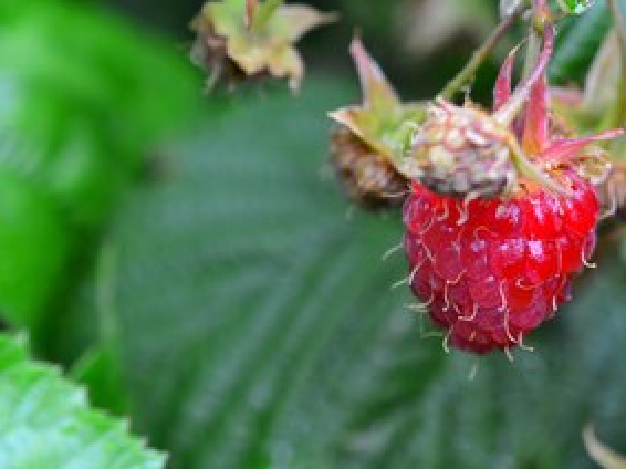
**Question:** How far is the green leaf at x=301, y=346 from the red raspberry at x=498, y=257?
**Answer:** 70 mm

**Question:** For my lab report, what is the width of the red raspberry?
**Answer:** 16 mm

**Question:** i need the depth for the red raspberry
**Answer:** 186 mm

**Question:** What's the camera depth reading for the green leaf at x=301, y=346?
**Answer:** 252 mm

